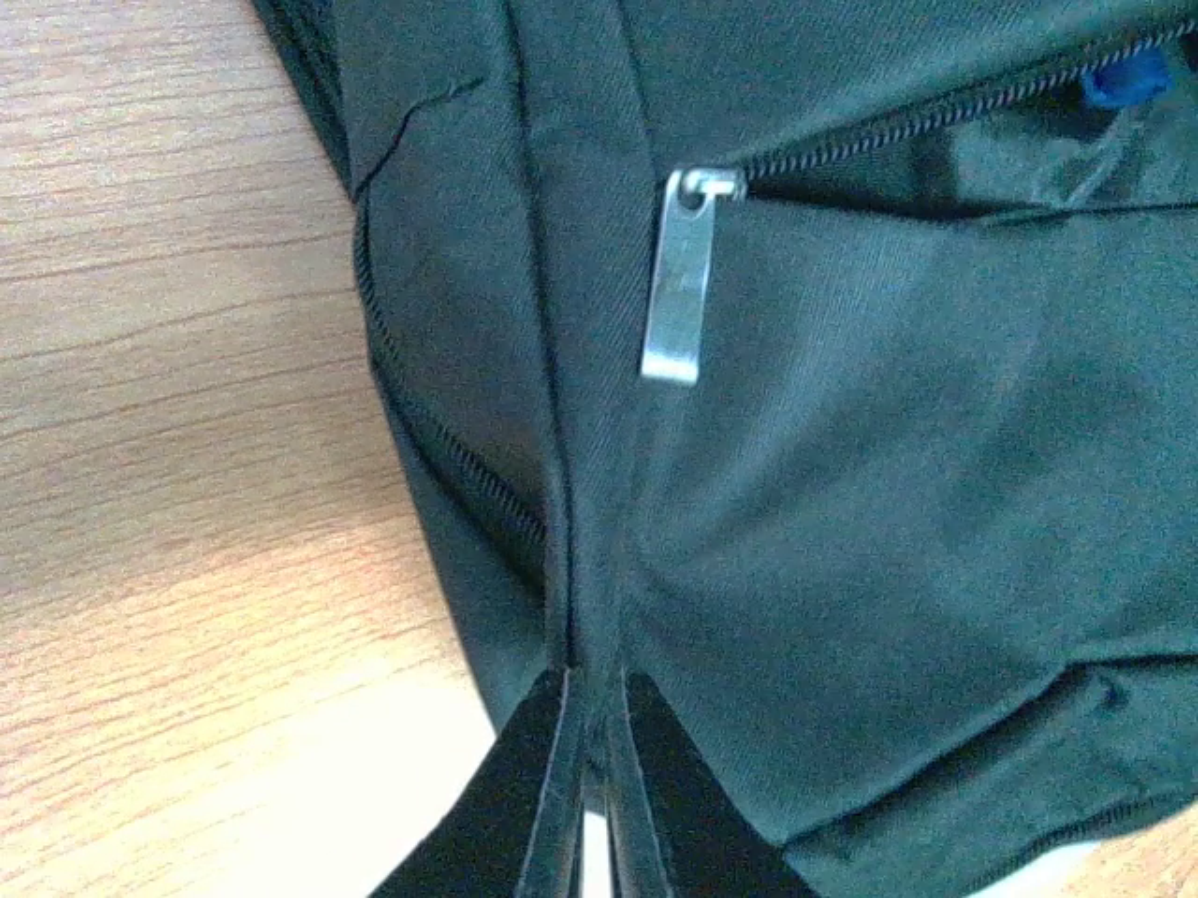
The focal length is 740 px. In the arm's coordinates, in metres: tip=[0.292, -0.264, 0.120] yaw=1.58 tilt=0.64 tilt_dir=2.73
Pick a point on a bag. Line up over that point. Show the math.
Bag: at (929, 696)
Spot straight below the gripper: (482, 637)
Error right in the image ≈ 0.130 m
Error up in the image ≈ -0.019 m
Image right, in the arm's axes = (cos(yaw), sin(yaw)) = (cos(1.58), sin(1.58)) = (-0.009, 1.000)
Image up, in the arm's axes = (-sin(yaw), cos(yaw)) = (-1.000, -0.009)
Move = error right · image right + error up · image up = 0.130 · (-0.009, 1.000) + (-0.019) · (-1.000, -0.009) = (0.018, 0.130) m
Target = tip + move = (0.292, -0.264) + (0.018, 0.130) = (0.310, -0.134) m
Distance to move = √(0.018² + 0.130²) = 0.131 m
Lined up before moving (within 0.02 m)? 0.131 ≥ 0.02, so no
